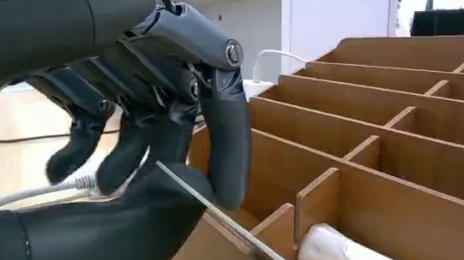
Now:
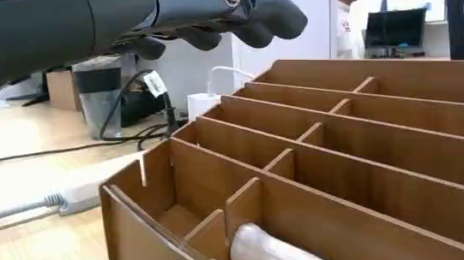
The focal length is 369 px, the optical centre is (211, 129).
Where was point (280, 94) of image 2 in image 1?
[353, 75]
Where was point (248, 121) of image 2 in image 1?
[316, 104]
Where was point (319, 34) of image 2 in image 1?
[377, 23]
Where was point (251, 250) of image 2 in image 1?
[328, 257]
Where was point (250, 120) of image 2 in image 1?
[318, 103]
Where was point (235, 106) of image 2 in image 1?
[298, 87]
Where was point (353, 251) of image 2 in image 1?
out of view
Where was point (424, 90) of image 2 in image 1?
out of view
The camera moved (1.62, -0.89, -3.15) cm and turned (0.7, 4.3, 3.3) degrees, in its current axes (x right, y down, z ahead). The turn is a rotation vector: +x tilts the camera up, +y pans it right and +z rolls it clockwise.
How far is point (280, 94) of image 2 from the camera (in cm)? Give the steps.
Same point in image 1: (353, 75)
Lens distortion: small
Corrected for the turn = (353, 75) rotated by (-0.7, -4.3, -3.3) degrees = (319, 74)
Disparity in x = 319 - 280 = 39 px
Pixels from centre = 319 - 211 = 108 px
Depth = (focal length · move right - pixels from centre · move ahead) / disparity = (369 · 1.62 - 108 · (-3.15)) / 39 = (597.78 - (-340.2)) / 39 = 937.98 / 39 = 24.1 cm
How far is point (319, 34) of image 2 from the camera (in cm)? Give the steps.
Same point in image 1: (377, 23)
Lens distortion: small
Corrected for the turn = (377, 23) rotated by (-0.7, -4.3, -3.3) degrees = (338, 23)
Disparity in x = 338 - 319 = 19 px
Pixels from centre = 338 - 211 = 127 px
Depth = (focal length · move right - pixels from centre · move ahead) / disparity = (369 · 1.62 - 127 · (-3.15)) / 19 = (597.78 - (-400.05)) / 19 = 997.83 / 19 = 52.5 cm
